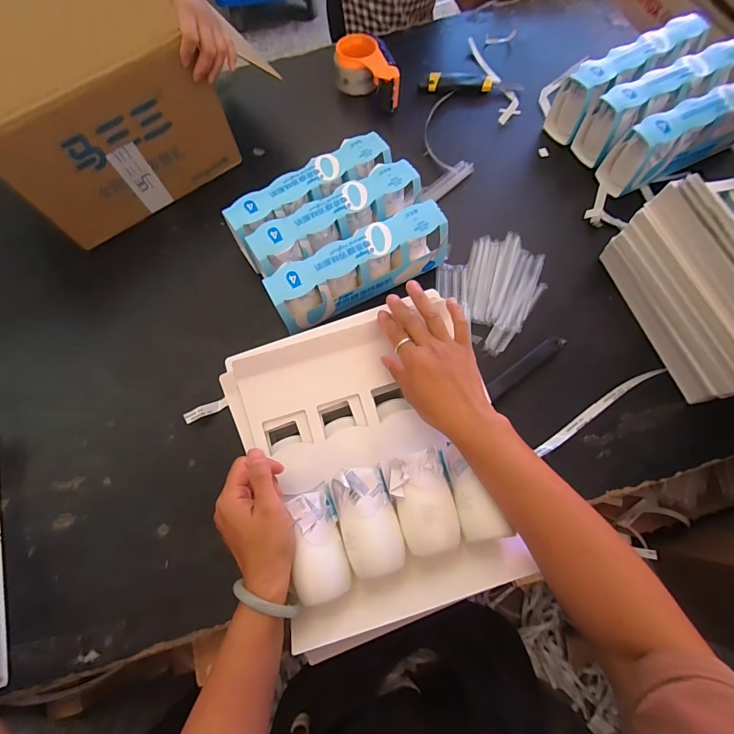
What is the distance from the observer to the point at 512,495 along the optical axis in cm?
31.8

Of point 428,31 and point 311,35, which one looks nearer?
point 428,31

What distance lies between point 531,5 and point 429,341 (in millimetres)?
903

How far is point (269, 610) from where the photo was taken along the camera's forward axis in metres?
0.311

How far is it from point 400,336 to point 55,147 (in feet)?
1.779

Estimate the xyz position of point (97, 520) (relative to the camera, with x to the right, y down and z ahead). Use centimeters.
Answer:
(-37.2, 21.3, 50.7)

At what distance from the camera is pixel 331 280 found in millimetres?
522

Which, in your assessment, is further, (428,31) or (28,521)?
(428,31)

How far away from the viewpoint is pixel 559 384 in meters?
0.553

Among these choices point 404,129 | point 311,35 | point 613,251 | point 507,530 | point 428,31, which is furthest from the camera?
point 311,35

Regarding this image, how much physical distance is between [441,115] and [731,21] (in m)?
0.722

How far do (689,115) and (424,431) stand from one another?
627 millimetres

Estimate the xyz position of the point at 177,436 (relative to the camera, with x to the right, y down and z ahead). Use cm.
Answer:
(-27.5, 10.2, 53.7)

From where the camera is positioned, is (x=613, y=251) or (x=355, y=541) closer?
(x=355, y=541)

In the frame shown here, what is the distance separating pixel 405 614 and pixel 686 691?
0.209 metres

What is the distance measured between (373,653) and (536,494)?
1.062 feet

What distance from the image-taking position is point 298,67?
0.718 m

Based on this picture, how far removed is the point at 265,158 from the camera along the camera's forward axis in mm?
736

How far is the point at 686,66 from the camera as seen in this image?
60.9 centimetres

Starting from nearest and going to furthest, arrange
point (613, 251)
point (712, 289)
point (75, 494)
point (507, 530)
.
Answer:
point (507, 530), point (712, 289), point (75, 494), point (613, 251)

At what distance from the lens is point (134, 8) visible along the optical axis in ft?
1.702

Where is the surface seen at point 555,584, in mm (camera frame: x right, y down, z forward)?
(155, 179, 300)

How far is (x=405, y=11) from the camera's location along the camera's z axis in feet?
2.813
